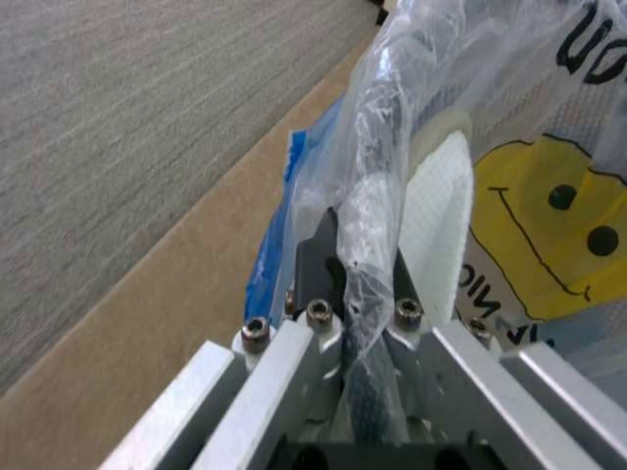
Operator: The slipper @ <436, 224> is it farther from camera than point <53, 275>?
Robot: no
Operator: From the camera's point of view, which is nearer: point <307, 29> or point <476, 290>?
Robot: point <476, 290>
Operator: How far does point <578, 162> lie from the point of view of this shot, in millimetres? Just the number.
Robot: 175
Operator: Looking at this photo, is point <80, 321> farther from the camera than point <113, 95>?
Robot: no
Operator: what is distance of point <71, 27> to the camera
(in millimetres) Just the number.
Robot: 756
